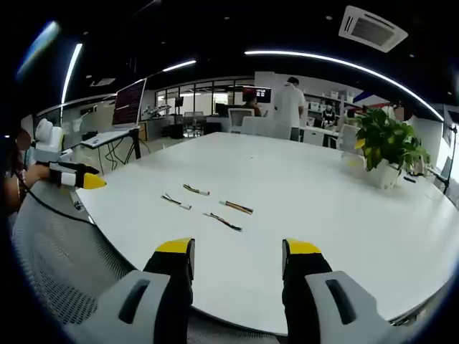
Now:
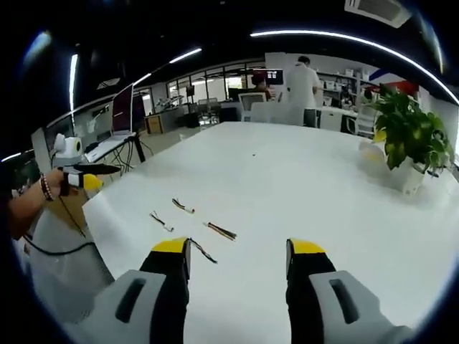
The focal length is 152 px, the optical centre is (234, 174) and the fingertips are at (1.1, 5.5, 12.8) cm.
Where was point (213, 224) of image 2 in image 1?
[230, 202]
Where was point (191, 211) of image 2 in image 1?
[207, 193]
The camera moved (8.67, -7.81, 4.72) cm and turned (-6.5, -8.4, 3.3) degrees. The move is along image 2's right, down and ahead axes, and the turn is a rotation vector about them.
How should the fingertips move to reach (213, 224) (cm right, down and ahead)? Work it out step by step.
In image 1: (230, 202)
Lens distortion: small
With the camera's turn undone = (230, 202) rotated by (6.5, 8.4, -3.3) degrees = (253, 184)
Disparity in x = 253 - 213 = 40 px
Pixels from centre = 253 - 234 = 19 px
Depth = (focal length * move right - pixels from centre * move ahead) / disparity = (152 * 8.67 - 19 * 4.72) / 40 = (1317.84 - 89.68) / 40 = 1228.16 / 40 = 30.7 cm
Right of the camera ~ -4.6 cm
Down from the camera ~ 10.6 cm
Offset = (right, down, depth) - fingertips = (-4.6, 10.6, 30.7) - (1.1, 5.5, 12.8) = (-5.7, 5.1, 17.9) cm
If I closed now, would that point be between the fingertips? no
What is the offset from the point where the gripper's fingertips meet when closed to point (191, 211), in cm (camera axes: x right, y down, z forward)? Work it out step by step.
In image 1: (207, 193)
Lens distortion: small
With the camera's turn undone = (207, 193) rotated by (6.5, 8.4, -3.3) degrees = (230, 176)
Disparity in x = 230 - 191 = 39 px
Pixels from centre = 230 - 234 = -4 px
Depth = (focal length * move right - pixels from centre * move ahead) / disparity = (152 * 8.67 - (-4) * 4.72) / 39 = (1317.84 - (-18.88)) / 39 = 1336.72 / 39 = 34.3 cm
Right of the camera ~ -10.2 cm
Down from the camera ~ 8.6 cm
Offset = (right, down, depth) - fingertips = (-10.2, 8.6, 34.3) - (1.1, 5.5, 12.8) = (-11.3, 3.1, 21.5) cm
If I closed now, would that point be between the fingertips? no
